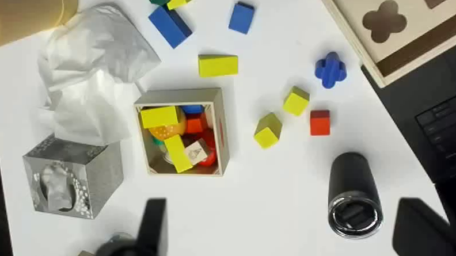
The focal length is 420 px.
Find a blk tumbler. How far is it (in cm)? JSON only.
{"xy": [353, 179], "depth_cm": 59.2}
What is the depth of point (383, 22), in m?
0.570
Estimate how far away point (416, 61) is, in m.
0.544
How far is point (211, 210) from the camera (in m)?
0.812
